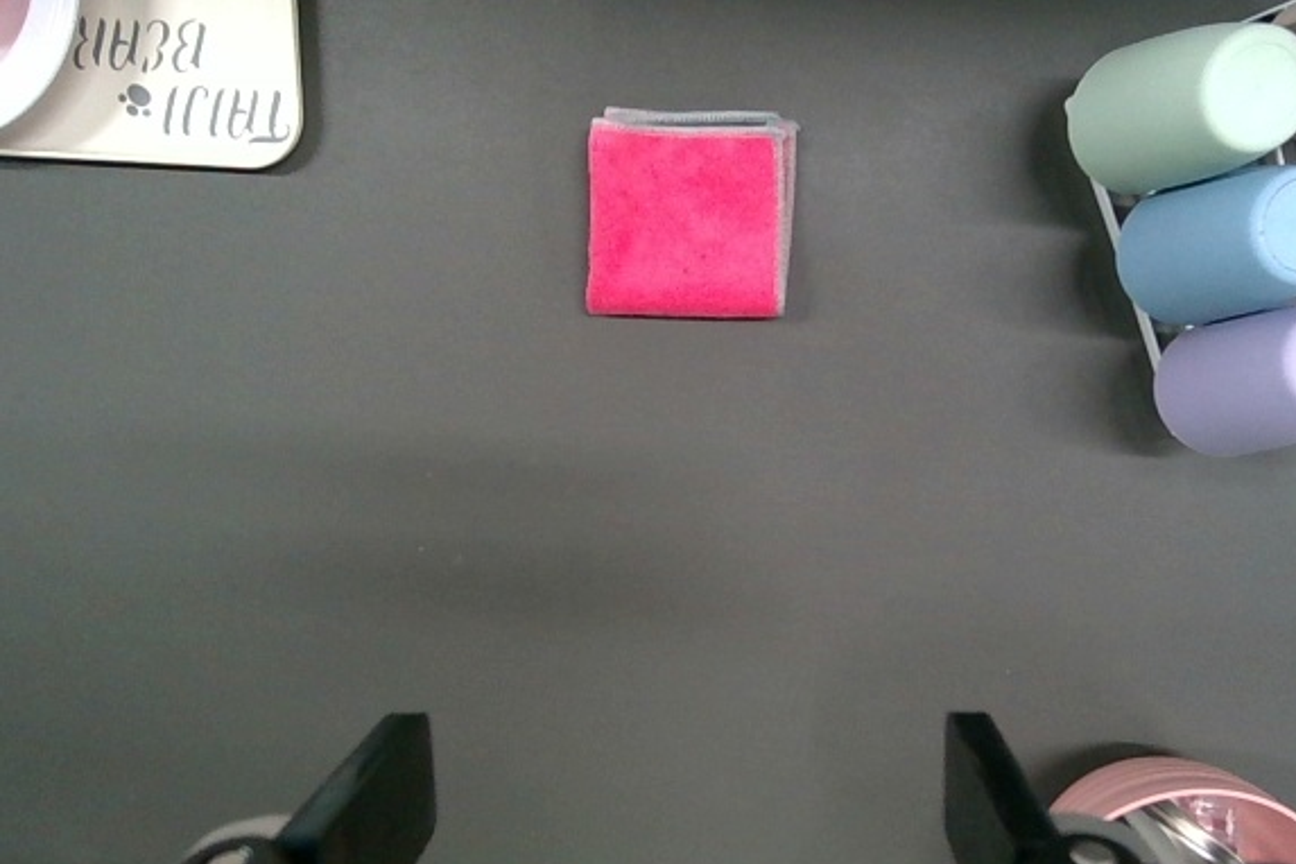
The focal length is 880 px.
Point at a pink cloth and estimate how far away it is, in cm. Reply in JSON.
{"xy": [690, 188], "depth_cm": 51.6}
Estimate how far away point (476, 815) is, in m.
0.636
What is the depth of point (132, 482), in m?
0.592
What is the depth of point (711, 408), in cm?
56.6
